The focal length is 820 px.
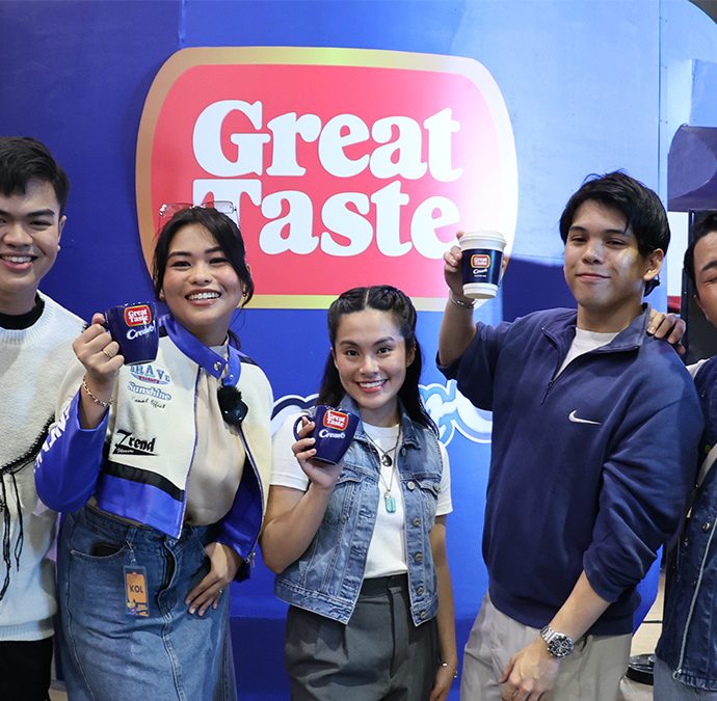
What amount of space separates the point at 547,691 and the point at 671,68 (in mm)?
2514

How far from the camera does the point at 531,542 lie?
77.7 inches

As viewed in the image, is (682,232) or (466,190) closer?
(466,190)

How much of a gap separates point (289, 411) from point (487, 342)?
105 centimetres

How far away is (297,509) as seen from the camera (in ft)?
6.42

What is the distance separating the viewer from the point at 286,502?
2.04 m

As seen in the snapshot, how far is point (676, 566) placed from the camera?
1.91 m

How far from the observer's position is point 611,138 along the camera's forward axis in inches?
125

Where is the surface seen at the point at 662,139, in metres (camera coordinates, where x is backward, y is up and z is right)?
(-3.27, 0.84, 1.22)

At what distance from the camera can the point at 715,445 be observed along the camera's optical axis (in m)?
1.88

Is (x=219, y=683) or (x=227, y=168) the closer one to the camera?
(x=219, y=683)

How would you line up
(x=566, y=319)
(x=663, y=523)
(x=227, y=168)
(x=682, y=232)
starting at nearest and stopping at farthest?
(x=663, y=523) < (x=566, y=319) < (x=227, y=168) < (x=682, y=232)

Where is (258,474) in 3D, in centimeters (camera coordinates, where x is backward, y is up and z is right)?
(-200, -30, -25)

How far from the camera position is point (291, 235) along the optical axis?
3.01 meters

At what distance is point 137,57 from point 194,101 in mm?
281

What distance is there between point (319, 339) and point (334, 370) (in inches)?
33.0

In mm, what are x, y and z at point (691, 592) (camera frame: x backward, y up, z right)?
(-1821, -540, 743)

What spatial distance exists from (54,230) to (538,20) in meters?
2.08

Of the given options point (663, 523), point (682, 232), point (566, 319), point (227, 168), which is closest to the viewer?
point (663, 523)

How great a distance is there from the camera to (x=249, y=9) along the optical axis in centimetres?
304

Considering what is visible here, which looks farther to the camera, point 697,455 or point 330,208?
point 330,208

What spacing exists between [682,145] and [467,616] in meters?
2.11

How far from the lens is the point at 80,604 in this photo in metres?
1.88
